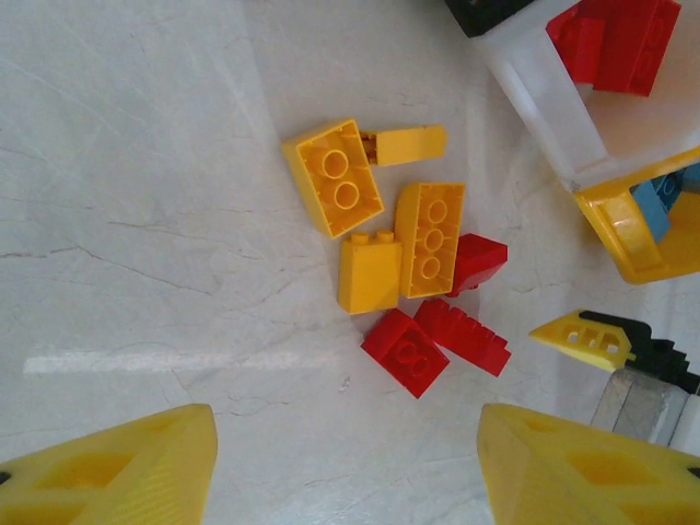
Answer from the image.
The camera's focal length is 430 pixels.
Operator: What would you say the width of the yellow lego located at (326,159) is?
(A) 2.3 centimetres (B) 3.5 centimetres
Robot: B
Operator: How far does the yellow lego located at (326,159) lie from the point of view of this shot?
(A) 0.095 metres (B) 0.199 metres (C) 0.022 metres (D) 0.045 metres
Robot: B
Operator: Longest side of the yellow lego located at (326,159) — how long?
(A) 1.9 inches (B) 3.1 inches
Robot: A
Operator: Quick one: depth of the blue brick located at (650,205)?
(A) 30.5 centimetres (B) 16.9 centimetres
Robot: A
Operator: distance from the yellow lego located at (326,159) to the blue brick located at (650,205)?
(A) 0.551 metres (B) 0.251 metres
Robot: B
